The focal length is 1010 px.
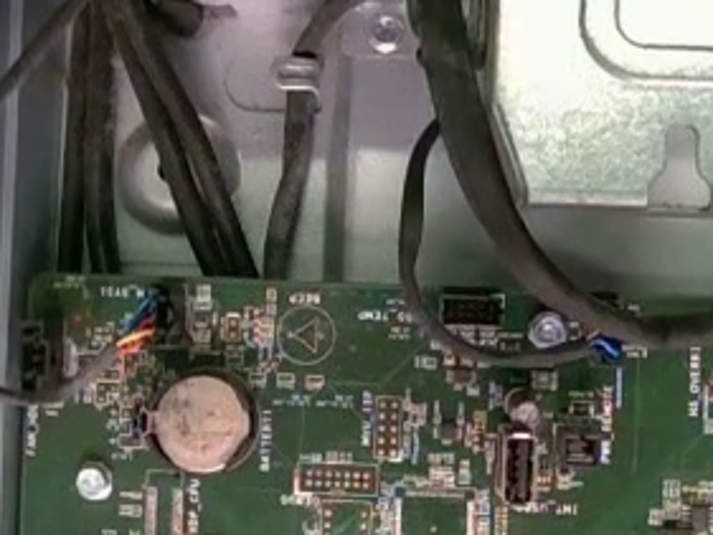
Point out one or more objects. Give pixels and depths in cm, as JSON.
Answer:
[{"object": "green motherboard", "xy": [709, 513], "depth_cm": 20.2}]

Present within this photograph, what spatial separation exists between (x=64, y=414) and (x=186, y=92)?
0.07 meters

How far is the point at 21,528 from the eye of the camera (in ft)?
0.71

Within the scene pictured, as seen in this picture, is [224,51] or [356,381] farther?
[224,51]

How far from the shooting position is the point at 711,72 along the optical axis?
126 mm

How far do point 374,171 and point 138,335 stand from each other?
66mm

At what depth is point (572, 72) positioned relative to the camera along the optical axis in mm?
128

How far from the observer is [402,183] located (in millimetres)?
225

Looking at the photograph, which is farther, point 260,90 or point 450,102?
point 260,90

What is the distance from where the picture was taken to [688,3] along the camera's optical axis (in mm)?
127

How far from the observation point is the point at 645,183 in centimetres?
12.7

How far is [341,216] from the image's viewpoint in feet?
0.74

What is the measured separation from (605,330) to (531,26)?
0.214 feet

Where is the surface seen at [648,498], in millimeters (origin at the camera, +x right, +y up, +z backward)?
(61, -48, -204)

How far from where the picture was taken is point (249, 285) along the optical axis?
0.21 m

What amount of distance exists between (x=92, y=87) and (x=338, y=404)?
92 mm

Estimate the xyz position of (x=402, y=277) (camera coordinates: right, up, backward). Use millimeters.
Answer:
(9, -2, -205)
